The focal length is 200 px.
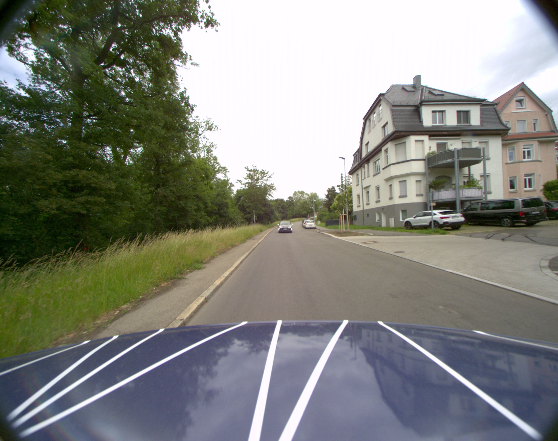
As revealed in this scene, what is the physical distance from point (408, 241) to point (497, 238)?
4.25 m

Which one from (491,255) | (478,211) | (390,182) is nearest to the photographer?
(491,255)

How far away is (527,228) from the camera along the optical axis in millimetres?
12895

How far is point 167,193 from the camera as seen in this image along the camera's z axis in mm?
16815

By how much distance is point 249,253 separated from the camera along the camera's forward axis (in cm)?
949

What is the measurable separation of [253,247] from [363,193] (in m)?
22.4

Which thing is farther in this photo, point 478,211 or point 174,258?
point 478,211

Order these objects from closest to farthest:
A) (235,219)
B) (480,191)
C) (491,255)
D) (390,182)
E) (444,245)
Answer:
(491,255), (444,245), (480,191), (390,182), (235,219)

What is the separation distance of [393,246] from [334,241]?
4753mm

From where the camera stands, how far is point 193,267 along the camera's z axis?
261 inches

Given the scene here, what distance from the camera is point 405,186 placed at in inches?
755

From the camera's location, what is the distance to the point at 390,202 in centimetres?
2066

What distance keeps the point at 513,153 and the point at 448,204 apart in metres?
13.1

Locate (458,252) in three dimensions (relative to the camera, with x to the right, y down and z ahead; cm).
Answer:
(718, 119, 791)

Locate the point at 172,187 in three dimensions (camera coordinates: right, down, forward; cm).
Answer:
(-974, -315, 1776)

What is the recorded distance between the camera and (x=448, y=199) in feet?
55.3

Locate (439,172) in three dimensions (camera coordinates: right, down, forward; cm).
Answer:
(1535, -480, 1880)

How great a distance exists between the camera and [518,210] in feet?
41.6

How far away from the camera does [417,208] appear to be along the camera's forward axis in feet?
61.0

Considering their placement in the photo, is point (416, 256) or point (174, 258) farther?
point (416, 256)

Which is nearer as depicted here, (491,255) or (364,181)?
(491,255)

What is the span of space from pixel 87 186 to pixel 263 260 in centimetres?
791

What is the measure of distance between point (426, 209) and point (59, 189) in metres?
25.1
